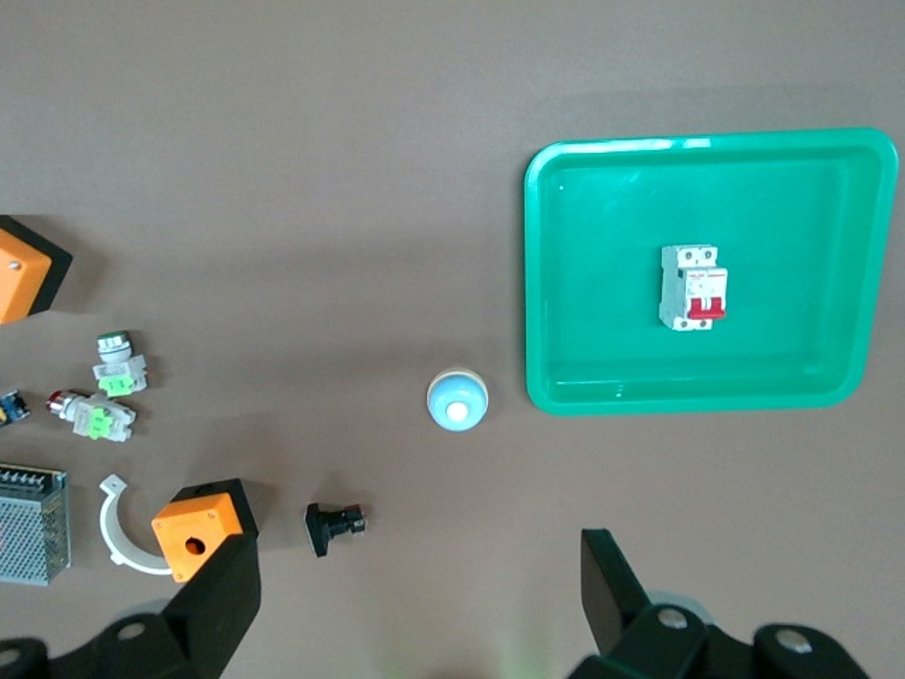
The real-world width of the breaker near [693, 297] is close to 6 cm.
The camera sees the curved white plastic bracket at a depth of 63 cm.
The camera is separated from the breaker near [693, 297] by 48 cm.
